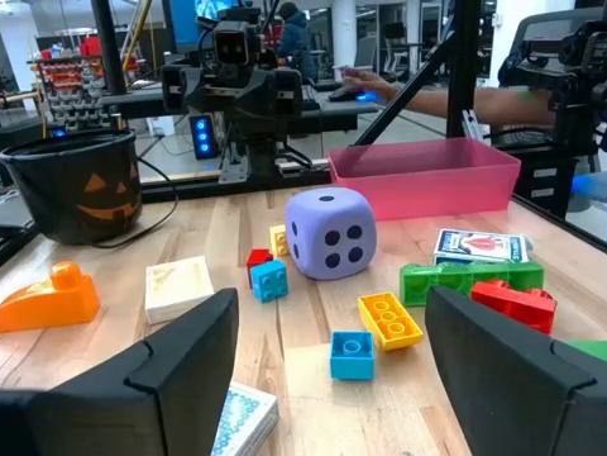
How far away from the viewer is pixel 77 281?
1.281 ft

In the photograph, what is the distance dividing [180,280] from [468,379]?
1.222 feet

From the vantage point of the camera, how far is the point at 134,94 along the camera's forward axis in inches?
45.94

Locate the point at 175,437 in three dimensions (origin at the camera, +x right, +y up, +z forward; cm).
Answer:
(-2.1, -3.3, 6.5)

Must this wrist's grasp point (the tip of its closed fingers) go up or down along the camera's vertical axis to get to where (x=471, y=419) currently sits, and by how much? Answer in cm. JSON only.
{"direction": "down", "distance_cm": 2.0}

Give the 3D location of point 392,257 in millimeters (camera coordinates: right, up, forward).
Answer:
(102, -34, 473)

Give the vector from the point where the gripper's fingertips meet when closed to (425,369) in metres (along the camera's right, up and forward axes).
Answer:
(0.083, -0.086, 0.199)

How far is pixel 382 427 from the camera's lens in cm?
26.4

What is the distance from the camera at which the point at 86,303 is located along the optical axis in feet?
1.293

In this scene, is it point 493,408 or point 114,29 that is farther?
point 114,29

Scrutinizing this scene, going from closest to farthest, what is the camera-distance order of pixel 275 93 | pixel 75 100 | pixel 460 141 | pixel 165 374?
pixel 165 374, pixel 275 93, pixel 460 141, pixel 75 100

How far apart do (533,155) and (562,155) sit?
0.188 ft

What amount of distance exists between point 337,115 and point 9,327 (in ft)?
3.084

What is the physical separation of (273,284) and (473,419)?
0.330 metres

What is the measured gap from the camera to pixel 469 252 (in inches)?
16.74

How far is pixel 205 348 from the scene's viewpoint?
7.7cm

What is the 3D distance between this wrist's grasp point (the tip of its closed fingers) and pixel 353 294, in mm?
306

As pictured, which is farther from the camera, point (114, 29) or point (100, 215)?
point (114, 29)

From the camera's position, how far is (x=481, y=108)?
2.779ft

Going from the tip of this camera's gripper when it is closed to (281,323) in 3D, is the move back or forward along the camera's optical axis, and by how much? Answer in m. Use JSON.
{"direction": "forward", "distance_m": 0.263}

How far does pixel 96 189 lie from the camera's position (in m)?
0.534

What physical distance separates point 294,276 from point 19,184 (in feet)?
1.248

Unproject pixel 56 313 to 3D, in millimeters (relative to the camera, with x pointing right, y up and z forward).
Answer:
(-238, -82, 387)

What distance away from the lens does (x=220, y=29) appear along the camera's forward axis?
1.686 ft

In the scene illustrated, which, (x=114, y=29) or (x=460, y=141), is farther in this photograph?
(x=114, y=29)

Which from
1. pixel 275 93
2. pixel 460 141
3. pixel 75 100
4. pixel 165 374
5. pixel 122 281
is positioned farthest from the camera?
pixel 75 100

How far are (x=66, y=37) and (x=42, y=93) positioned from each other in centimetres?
69.4
